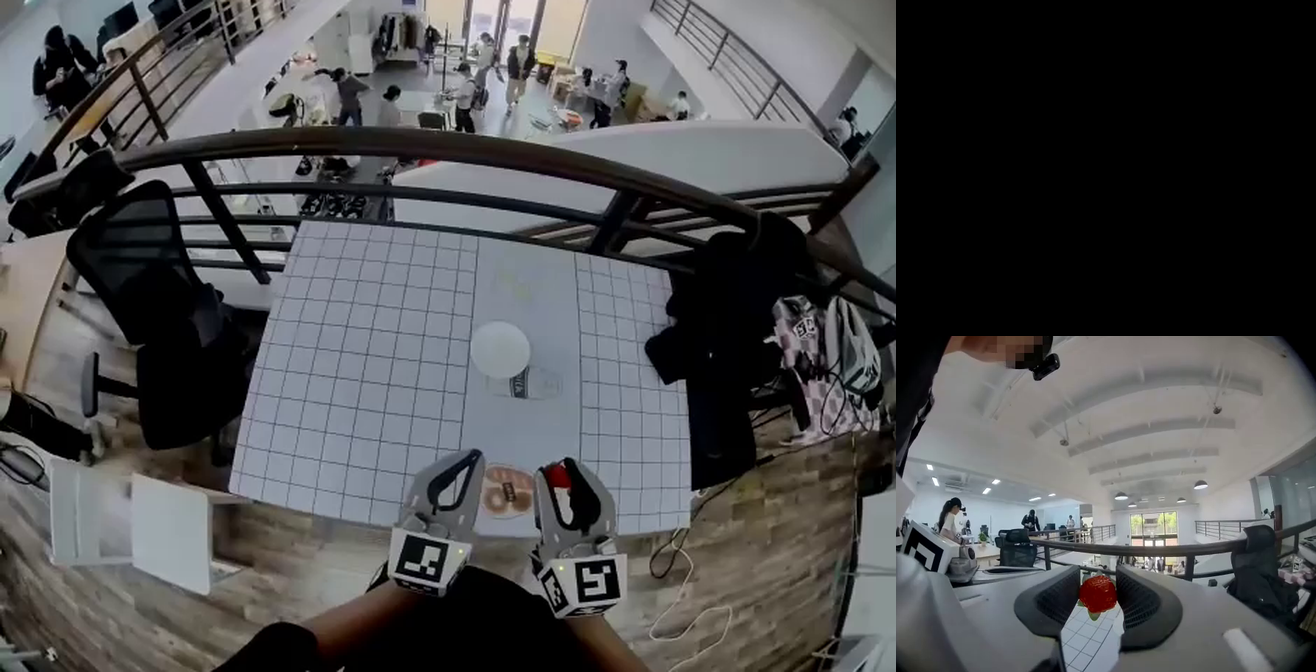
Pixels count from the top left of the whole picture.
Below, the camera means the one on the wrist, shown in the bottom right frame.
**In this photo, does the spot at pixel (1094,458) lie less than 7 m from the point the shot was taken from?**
yes

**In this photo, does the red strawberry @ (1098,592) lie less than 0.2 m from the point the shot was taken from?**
yes

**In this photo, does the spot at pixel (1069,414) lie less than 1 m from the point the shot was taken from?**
no

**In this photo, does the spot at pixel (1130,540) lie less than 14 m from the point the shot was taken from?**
yes

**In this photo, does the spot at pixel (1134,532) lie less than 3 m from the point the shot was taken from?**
no

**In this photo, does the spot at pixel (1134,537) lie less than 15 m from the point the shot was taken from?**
yes

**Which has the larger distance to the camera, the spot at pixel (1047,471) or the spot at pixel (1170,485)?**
spot at pixel (1170,485)

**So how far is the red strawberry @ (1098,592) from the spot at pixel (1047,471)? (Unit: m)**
3.48

